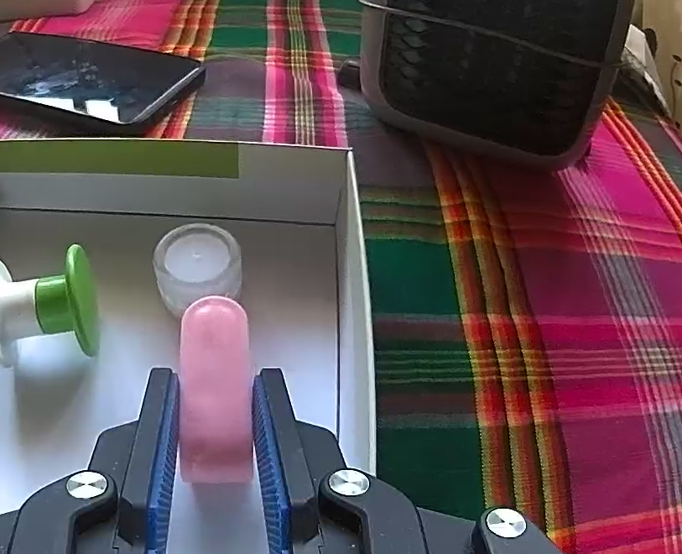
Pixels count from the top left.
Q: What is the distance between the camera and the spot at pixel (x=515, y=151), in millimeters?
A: ~220 mm
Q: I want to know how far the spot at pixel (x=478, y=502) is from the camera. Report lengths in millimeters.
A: ~135 mm
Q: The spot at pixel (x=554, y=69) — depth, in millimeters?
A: ~188 mm
